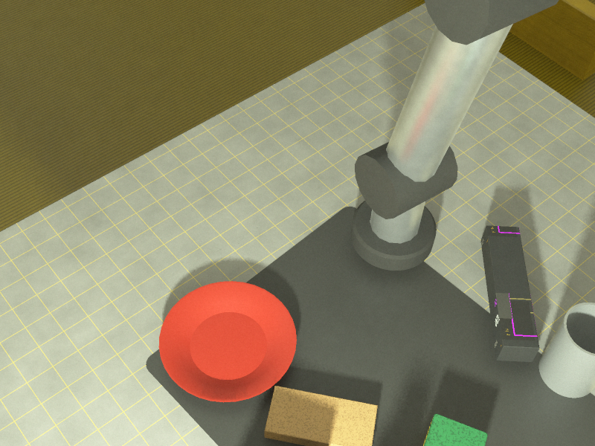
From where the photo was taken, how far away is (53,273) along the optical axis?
1090 mm

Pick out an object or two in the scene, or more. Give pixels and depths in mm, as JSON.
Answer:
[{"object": "box", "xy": [509, 294], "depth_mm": 1046}, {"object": "plate", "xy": [227, 341], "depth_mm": 1029}]

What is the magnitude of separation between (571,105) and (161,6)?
1660 mm

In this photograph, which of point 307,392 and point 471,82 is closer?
point 471,82

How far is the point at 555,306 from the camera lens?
3.552ft

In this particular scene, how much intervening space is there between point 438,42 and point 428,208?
16.57 inches

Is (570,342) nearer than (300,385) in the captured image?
Yes

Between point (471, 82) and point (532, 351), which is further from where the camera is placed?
point (532, 351)

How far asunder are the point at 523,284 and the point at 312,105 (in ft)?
1.535

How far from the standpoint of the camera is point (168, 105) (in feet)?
7.643

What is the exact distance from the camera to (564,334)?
935 millimetres

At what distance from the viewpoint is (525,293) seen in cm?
104.8

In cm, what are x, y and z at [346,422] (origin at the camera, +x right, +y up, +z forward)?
(6.0, -24.1, 94.8)

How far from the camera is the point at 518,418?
980 mm

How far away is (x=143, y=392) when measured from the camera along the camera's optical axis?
98.6 centimetres

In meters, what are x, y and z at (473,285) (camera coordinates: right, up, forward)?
(0.246, -0.087, 1.100)

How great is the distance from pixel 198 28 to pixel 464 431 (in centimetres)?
191.5

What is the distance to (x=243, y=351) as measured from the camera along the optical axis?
102.0 cm
